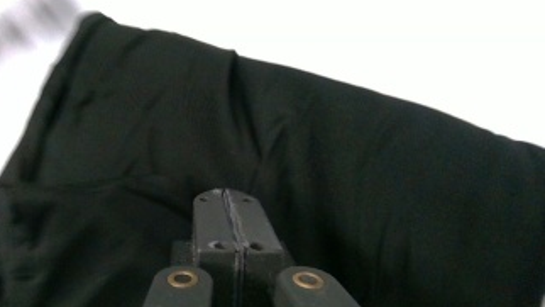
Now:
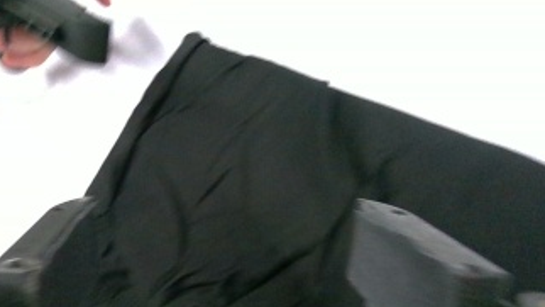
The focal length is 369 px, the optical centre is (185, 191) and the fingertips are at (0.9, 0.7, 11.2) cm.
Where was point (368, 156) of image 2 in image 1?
[268, 123]
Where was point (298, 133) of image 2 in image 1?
[199, 109]
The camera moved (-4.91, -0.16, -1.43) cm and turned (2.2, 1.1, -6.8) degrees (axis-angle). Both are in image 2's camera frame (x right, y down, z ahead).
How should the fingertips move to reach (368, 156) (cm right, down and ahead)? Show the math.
Same point in image 1: (268, 123)
Lens distortion: small
Corrected for the turn = (268, 123) rotated by (-2.2, -1.1, 6.8) degrees = (267, 148)
Parallax in x = 267 - 368 = -101 px
Pixels from centre = 267 - 185 = 82 px
Depth = (focal length * move right - pixels from centre * move ahead) / parallax = (369 * (-4.91) - 82 * (-1.43)) / (-101) = (-1811.79 - (-117.26)) / (-101) = -1694.53 / (-101) = 16.8 cm
Right of the camera = (x - centre x) * depth / focal length = (368 - 185) * 16.8 / 369 = 8.3 cm
Down from the camera = (y - centre y) * depth / focal length = (156 - 191) * 16.8 / 369 = -1.6 cm
Offset = (right, down, depth) - fingertips = (8.3, -1.6, 16.8) - (0.9, 0.7, 11.2) = (7.4, -2.3, 5.6) cm
Between the fingers? no
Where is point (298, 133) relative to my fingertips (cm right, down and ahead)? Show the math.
Same point in image 1: (199, 109)
Lens distortion: small
Corrected for the turn = (199, 109) rotated by (-2.2, -1.1, 6.8) degrees = (201, 126)
Parallax in x = 201 - 298 = -97 px
Pixels from centre = 201 - 185 = 16 px
Depth = (focal length * move right - pixels from centre * move ahead) / parallax = (369 * (-4.91) - 16 * (-1.43)) / (-97) = (-1811.79 - (-22.88)) / (-97) = -1788.91 / (-97) = 18.4 cm
Right of the camera = (x - centre x) * depth / focal length = (298 - 185) * 18.4 / 369 = 5.6 cm
Down from the camera = (y - centre y) * depth / focal length = (133 - 191) * 18.4 / 369 = -2.9 cm
Offset = (right, down, depth) - fingertips = (5.6, -2.9, 18.4) - (0.9, 0.7, 11.2) = (4.7, -3.6, 7.2) cm
Between the fingers? no
